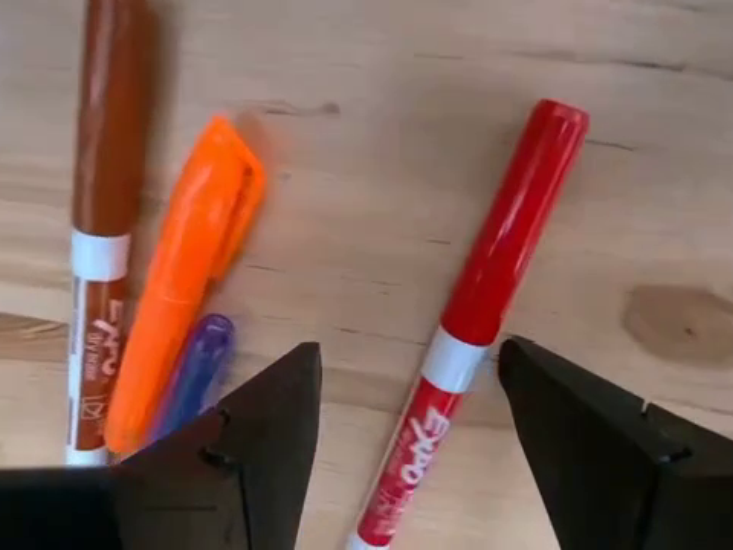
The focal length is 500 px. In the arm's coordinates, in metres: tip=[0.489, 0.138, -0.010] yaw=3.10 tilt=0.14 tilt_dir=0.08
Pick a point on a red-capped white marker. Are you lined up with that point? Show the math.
Red-capped white marker: at (553, 136)
Where the gripper would land: (415, 361)
Offset right in the image ≈ 0.021 m
Offset up in the image ≈ 0.049 m
Image right, in the arm's axes = (cos(yaw), sin(yaw)) = (cos(3.10), sin(3.10)) = (-0.999, 0.042)
Image up, in the arm's axes = (-sin(yaw), cos(yaw)) = (-0.042, -0.999)
Move = offset right · image right + offset up · image up = 0.021 · (-0.999, 0.042) + 0.049 · (-0.042, -0.999) = (-0.023, -0.048) m
New position = tip + move = (0.489, 0.138) + (-0.023, -0.048) = (0.466, 0.090) m
Distance to move = √((-0.023)² + (-0.048)²) = 0.053 m
Lined up (within 0.02 m)? 0.053 ≥ 0.02, so no
